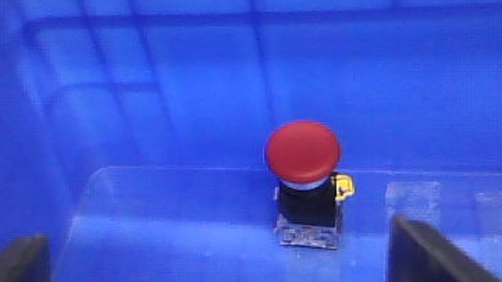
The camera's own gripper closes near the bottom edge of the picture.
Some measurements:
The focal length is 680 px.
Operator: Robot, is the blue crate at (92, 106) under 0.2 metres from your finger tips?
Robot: no
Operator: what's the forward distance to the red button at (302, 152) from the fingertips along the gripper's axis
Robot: 0.206 metres
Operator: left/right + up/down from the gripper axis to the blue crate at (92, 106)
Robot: left: 0.069 metres; down: 0.080 metres
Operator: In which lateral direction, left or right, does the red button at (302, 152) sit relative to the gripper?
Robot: right
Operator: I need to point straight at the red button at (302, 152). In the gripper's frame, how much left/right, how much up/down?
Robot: right: 0.046 metres; down: 0.075 metres
